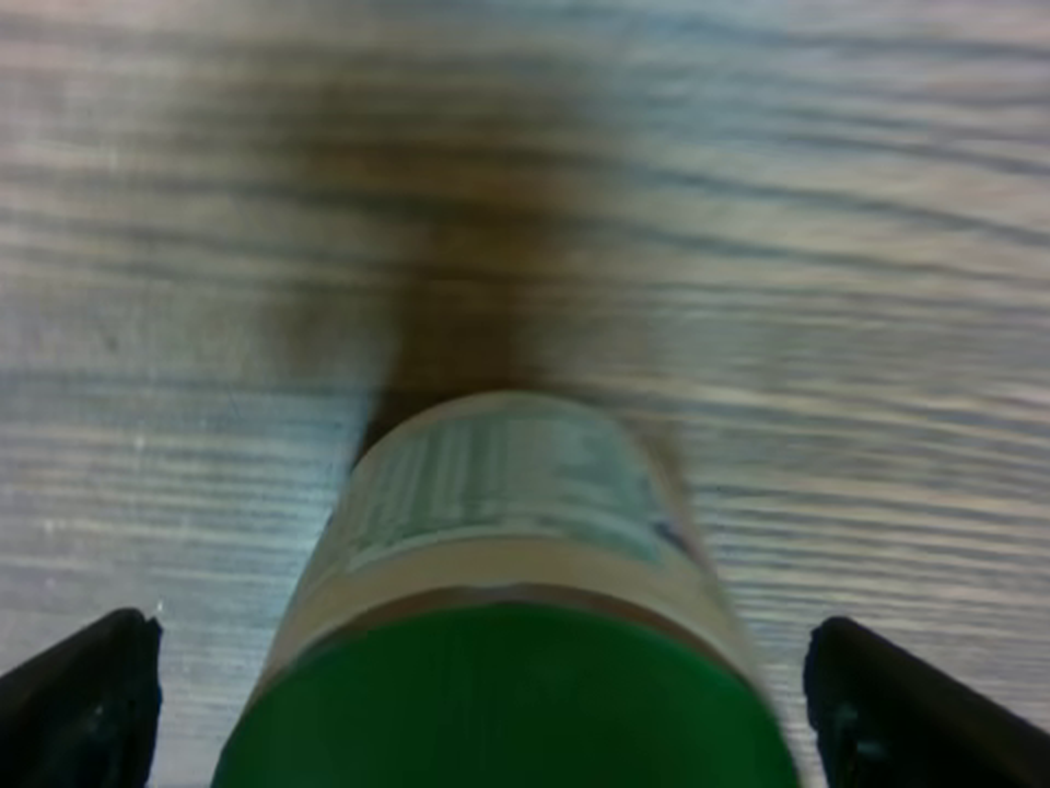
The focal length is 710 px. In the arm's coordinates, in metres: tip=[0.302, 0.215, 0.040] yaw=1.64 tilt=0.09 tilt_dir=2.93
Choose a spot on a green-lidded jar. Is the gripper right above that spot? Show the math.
Green-lidded jar: pixel (510, 649)
Where the gripper would land: (496, 495)
Gap right in the image ~ 0.001 m
Gap up in the image ~ 0.023 m, ignoring height (the point only appears below the landing spot because of the viewpoint)
Image right, in the arm's axes = (cos(yaw), sin(yaw)) = (cos(1.64), sin(1.64)) = (-0.069, 0.998)
Image up, in the arm's axes = (-sin(yaw), cos(yaw)) = (-0.998, -0.069)
Move = gap right * image right + gap up * image up = 0.001 * (-0.069, 0.998) + 0.023 * (-0.998, -0.069) = (-0.023, -0.001) m
New position = tip + move = (0.302, 0.215) + (-0.023, -0.001) = (0.279, 0.214) m
Length of the move = sqrt((-0.023)**2 + (-0.001)**2) = 0.023 m
Lined up (within 0.02 m)? 0.023 >= 0.02, so no
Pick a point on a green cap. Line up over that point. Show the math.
Green cap: pixel (519, 692)
Where the gripper would land: (496, 495)
Gap right in the image ~ 0.001 m
Gap up in the image ~ 0.021 m, ignoring height (the point only appears below the landing spot because of the viewpoint)
Image right, in the arm's axes = (cos(yaw), sin(yaw)) = (cos(1.64), sin(1.64)) = (-0.069, 0.998)
Image up, in the arm's axes = (-sin(yaw), cos(yaw)) = (-0.998, -0.069)
Move = gap right * image right + gap up * image up = 0.001 * (-0.069, 0.998) + 0.021 * (-0.998, -0.069) = (-0.021, 0.000) m
New position = tip + move = (0.302, 0.215) + (-0.021, 0.000) = (0.281, 0.215) m
Length of the move = sqrt((-0.021)**2 + 0.000**2) = 0.021 m
Lined up before the move (within 0.02 m)? 0.021 >= 0.02, so no
